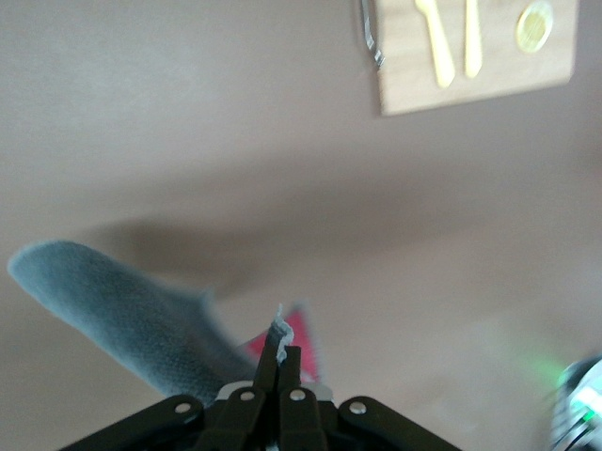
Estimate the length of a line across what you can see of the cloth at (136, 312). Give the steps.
True size ≈ 5.0 cm
Opposite edges: (107, 353), (157, 283)
Apparent size = sqrt((157 - 107)^2 + (353 - 283)^2) = 86 px
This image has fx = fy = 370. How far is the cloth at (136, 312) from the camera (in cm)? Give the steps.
Distance from the camera = focal length * true size / apparent size = 370 * 5.0 / 86 = 21.5 cm
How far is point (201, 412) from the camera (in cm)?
10.9
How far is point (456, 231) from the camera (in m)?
0.59
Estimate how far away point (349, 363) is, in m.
0.59
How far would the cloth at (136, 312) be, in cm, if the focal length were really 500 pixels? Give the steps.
Distance from the camera = focal length * true size / apparent size = 500 * 5.0 / 86 = 29.1 cm
